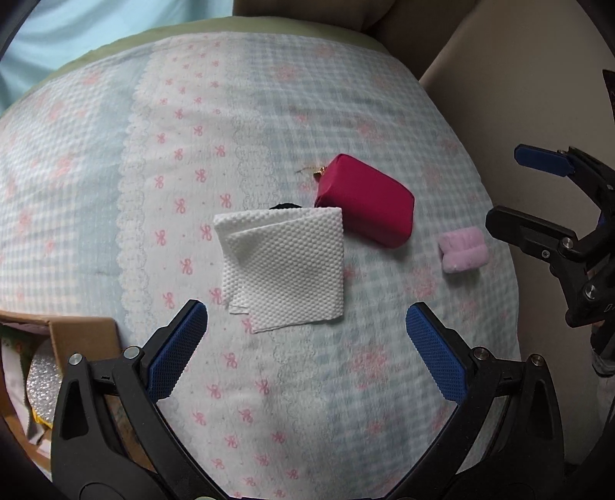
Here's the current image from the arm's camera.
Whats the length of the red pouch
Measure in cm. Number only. 10.5
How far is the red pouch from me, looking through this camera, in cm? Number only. 21.9
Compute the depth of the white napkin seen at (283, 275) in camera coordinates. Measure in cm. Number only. 19.6
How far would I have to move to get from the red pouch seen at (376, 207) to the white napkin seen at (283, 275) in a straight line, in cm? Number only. 10.8
